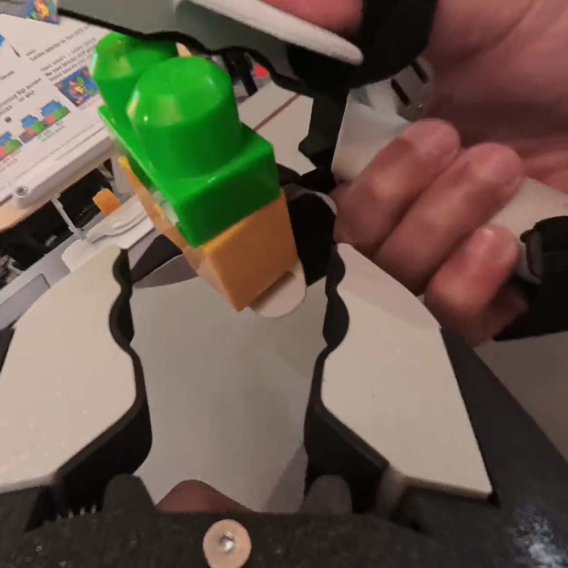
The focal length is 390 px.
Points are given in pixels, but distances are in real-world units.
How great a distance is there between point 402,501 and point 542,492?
0.020 m

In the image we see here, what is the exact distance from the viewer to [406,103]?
0.160 metres

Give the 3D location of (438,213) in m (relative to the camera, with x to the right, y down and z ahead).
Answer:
(0.042, -0.021, 0.118)

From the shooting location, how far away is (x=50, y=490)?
5.6cm

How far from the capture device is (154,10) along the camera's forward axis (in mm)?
95

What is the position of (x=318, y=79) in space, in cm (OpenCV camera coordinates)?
(0.9, -6.4, 12.2)

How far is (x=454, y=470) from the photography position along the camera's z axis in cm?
6.6

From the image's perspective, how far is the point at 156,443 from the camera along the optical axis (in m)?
0.247

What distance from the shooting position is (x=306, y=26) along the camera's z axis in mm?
85

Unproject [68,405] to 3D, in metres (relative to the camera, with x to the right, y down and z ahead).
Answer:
(-0.040, 0.022, 0.067)

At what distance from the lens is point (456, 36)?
112 mm

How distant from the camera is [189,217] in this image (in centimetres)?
10.1

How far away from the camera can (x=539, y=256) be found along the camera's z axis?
0.108 meters
